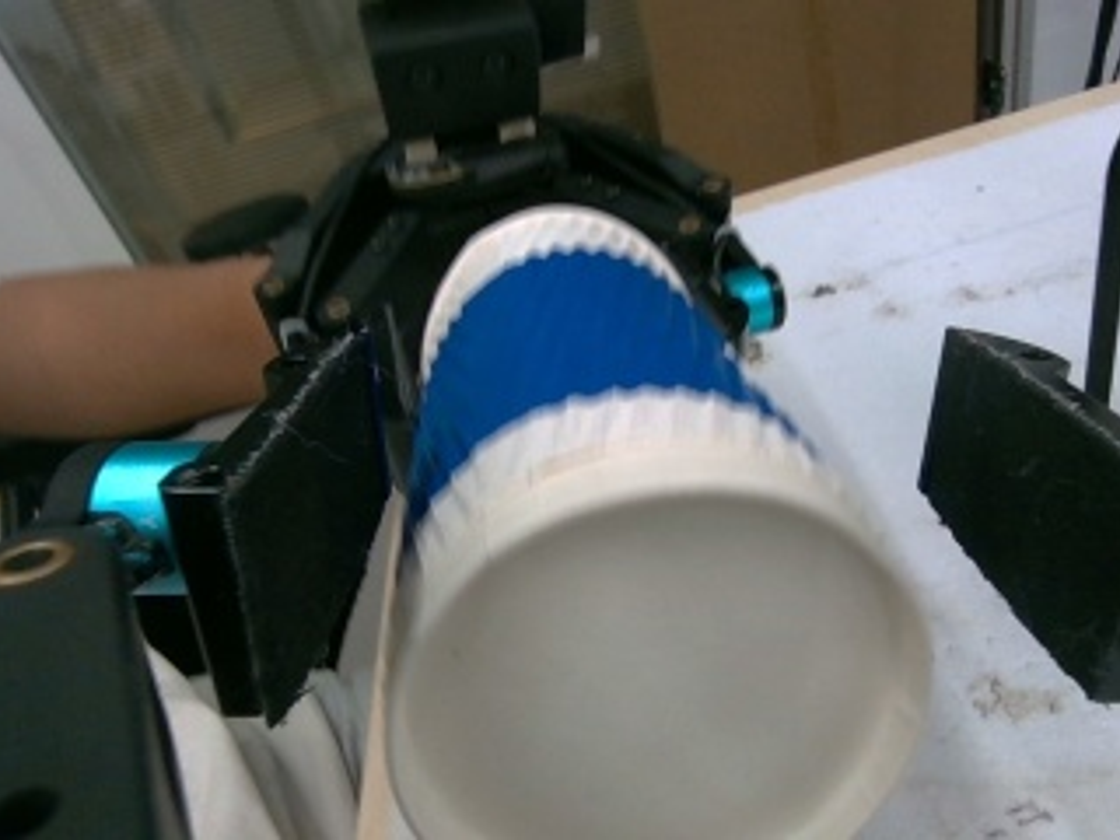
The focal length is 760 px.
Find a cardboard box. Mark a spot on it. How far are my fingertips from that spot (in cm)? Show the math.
Where the fingertips would meet: pixel (654, 463), depth ≈ 11.2 cm
Cardboard box: pixel (799, 82), depth ≈ 178.1 cm
Ahead = object depth − fingertip depth = 178.1 − 11.2 = 166.9 cm
Right of the fingertips ≈ 47.4 cm
Down from the fingertips ≈ -79.7 cm
Straight-line distance = √(ahead² + right² + down²) = √(166.9² + 47.4² + (-79.7)²) = 190.9 cm
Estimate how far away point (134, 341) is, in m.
0.377
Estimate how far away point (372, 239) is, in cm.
18.8
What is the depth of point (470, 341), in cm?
11.8
